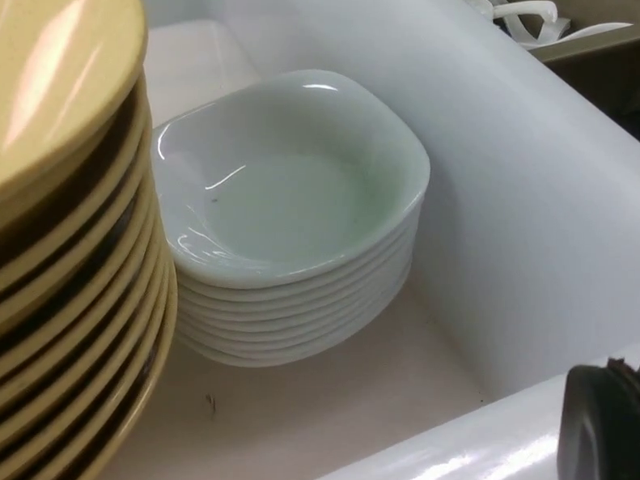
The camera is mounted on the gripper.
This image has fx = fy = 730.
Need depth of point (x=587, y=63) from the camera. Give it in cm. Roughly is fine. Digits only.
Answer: 41
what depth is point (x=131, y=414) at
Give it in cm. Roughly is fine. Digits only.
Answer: 24
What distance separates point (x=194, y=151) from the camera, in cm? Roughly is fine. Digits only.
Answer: 36
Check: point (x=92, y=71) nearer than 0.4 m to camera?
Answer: Yes
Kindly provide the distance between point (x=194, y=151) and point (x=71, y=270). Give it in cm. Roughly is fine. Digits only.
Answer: 17
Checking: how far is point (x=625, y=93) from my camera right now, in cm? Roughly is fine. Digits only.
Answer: 46
